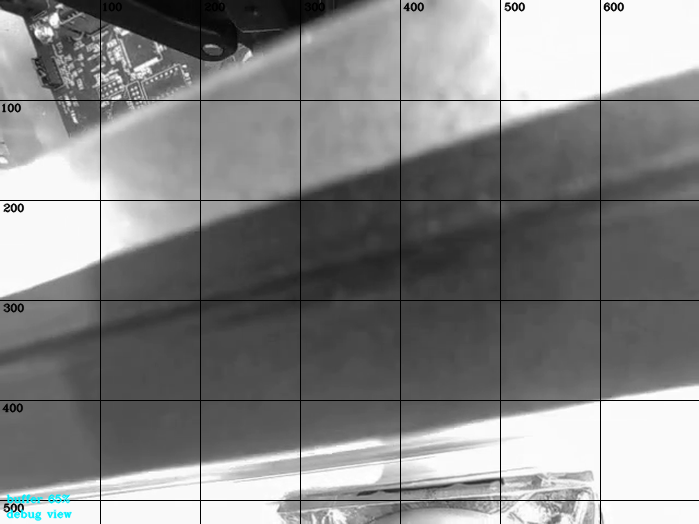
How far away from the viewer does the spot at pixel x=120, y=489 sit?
The depth at the spot at pixel x=120, y=489 is 10.2 in.
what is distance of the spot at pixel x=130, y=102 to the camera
The image puts the spot at pixel x=130, y=102 at a depth of 7.3 in.
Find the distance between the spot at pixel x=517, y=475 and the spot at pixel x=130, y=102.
The actual distance between the spot at pixel x=517, y=475 and the spot at pixel x=130, y=102 is close to 9.7 in.
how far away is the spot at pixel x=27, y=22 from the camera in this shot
The distance between the lens and the spot at pixel x=27, y=22 is 7.4 in.
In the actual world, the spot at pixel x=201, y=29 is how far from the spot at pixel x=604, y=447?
A straight line from the spot at pixel x=201, y=29 to the spot at pixel x=604, y=447 would be 8.9 in long.
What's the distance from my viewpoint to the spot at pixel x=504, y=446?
The distance from the camera to the spot at pixel x=504, y=446 is 8.0 in.
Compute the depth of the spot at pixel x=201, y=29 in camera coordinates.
The image puts the spot at pixel x=201, y=29 at a depth of 4.0 in.
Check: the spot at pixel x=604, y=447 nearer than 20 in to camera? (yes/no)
yes
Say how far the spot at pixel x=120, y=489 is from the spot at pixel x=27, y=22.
The direct distance between the spot at pixel x=120, y=489 and the spot at pixel x=27, y=22 works out to 10.0 in.
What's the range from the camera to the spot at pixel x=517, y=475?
The spot at pixel x=517, y=475 appears at a camera distance of 8.0 in.
